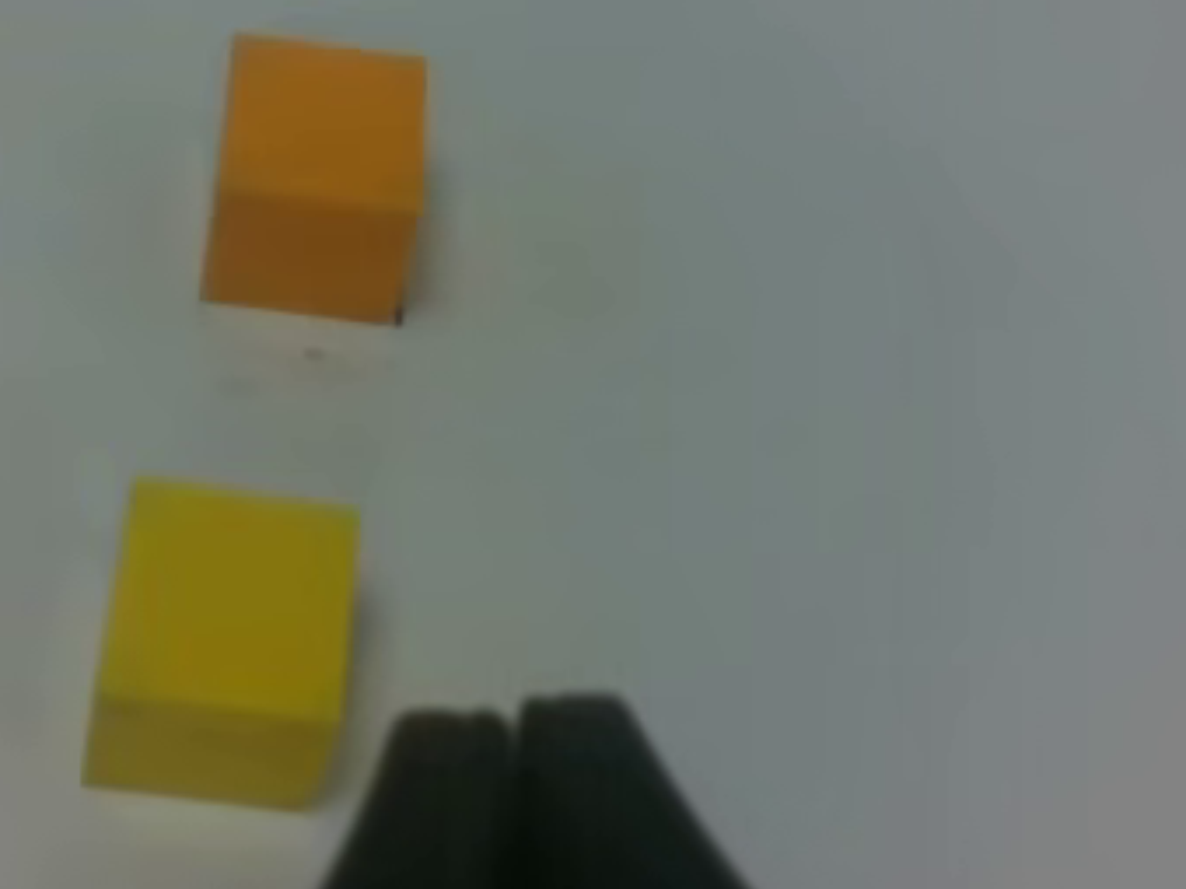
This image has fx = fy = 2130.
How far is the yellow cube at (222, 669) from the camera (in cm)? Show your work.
Actual size ≈ 5.3 cm
Edge pixels: (205, 794), (247, 496)
Size in pixels = √((247 - 205)² + (794 - 496)²) = 301 px
Distance = focal length × actual size / size in pixels = 2130 × 5.3 / 301 = 37.5 cm
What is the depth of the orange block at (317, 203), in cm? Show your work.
Actual size ≈ 5.6 cm
Edge pixels: (304, 314), (337, 47)
Size in pixels = √((337 - 304)² + (314 - 47)²) = 269 px
Distance = focal length × actual size / size in pixels = 2130 × 5.6 / 269 = 44.3 cm
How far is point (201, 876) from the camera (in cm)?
36.9
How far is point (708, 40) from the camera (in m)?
0.523
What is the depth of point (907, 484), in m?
0.451
